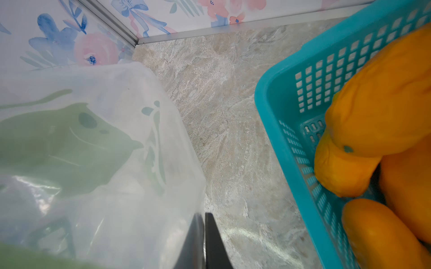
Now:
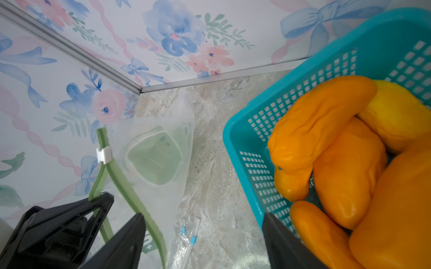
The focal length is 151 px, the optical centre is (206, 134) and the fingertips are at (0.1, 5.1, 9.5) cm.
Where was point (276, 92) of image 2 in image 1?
[353, 31]
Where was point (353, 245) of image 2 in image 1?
out of view
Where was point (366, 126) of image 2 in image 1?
out of view
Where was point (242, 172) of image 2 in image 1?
[285, 148]
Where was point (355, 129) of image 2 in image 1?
out of view
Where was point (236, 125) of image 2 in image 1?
[277, 79]
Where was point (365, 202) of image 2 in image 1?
out of view
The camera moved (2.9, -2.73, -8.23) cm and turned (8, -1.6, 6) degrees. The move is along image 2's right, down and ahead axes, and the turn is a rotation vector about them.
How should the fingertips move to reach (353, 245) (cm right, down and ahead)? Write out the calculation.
In image 1: out of view, so can't triangulate
Depth by eye: about 17.1 cm
Right of the camera: about 16.8 cm
Down from the camera: about 11.7 cm
Offset = (right, down, depth) - fingertips = (16.8, 11.7, 17.1) - (0.1, 5.1, 9.5) = (16.7, 6.6, 7.6) cm
Between the fingers? no
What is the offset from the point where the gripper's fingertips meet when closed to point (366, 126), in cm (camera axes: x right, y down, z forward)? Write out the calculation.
In image 1: out of view, so can't triangulate
Depth by eye: about 21.5 cm
Right of the camera: about 23.0 cm
Down from the camera: about -1.1 cm
Offset = (right, down, depth) - fingertips = (23.0, -1.1, 21.5) - (0.1, 5.1, 9.5) = (22.9, -6.2, 12.0) cm
Between the fingers? no
